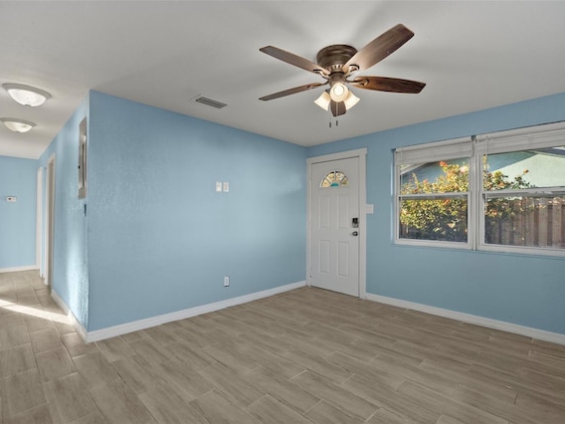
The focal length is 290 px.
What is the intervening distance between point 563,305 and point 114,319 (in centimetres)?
454

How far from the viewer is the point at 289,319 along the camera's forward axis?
3.50 meters

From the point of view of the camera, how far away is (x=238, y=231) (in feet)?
13.7

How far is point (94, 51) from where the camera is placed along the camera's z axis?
222 centimetres

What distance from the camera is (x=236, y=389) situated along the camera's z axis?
84.3 inches

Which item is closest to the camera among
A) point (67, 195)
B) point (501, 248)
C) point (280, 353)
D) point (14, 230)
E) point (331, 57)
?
point (331, 57)

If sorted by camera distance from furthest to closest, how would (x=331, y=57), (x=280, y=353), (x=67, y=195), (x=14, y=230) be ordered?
(x=14, y=230) → (x=67, y=195) → (x=280, y=353) → (x=331, y=57)

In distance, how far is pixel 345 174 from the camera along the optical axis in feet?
15.3

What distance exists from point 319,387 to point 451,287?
229 cm

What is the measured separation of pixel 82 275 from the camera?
3108 millimetres

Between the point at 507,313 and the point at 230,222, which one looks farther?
the point at 230,222

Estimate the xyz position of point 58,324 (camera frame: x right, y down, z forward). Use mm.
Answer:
(-2557, 1290, 3399)

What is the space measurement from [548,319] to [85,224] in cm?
484

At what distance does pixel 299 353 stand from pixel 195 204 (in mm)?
2160

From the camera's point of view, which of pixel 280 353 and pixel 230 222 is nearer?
pixel 280 353

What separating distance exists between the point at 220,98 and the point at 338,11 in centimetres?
168

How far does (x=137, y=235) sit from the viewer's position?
3227mm

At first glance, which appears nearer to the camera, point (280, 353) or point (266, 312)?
point (280, 353)

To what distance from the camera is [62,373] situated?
238cm

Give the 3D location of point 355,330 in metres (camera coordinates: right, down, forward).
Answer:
(0.81, 1.31, 3.16)

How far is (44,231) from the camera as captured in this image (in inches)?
208

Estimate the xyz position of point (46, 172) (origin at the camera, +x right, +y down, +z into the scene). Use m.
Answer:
(-4.42, -0.74, 5.58)

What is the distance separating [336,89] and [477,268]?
9.00 ft
